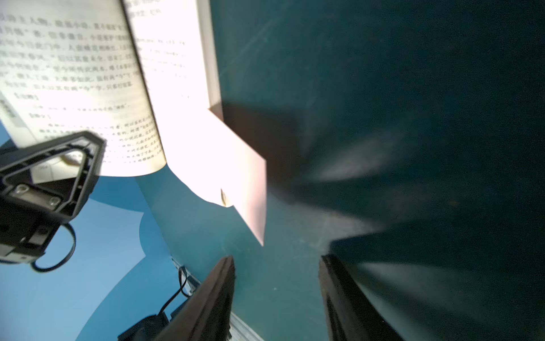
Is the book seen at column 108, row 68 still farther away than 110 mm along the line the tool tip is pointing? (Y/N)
N.
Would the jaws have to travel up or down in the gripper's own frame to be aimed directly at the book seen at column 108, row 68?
Up.
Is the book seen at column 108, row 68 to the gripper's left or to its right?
left
